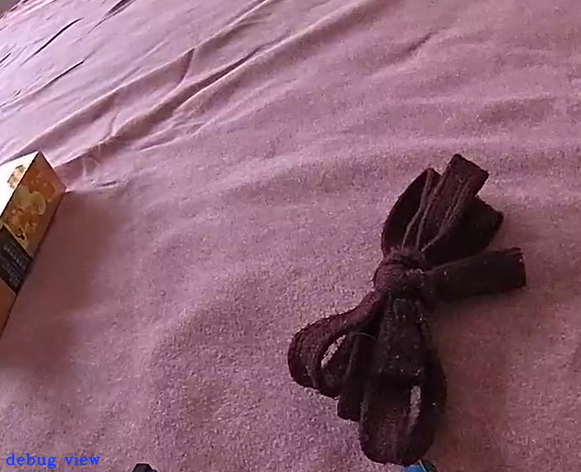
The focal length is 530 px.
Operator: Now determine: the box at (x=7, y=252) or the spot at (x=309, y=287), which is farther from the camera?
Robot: box at (x=7, y=252)
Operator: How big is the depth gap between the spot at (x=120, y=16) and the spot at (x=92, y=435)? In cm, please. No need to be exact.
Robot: 42
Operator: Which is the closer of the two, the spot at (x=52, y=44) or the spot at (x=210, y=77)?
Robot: spot at (x=210, y=77)
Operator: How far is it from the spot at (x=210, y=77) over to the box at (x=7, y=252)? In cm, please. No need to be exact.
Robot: 18
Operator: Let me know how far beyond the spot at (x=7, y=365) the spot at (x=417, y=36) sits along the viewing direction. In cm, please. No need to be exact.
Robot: 8
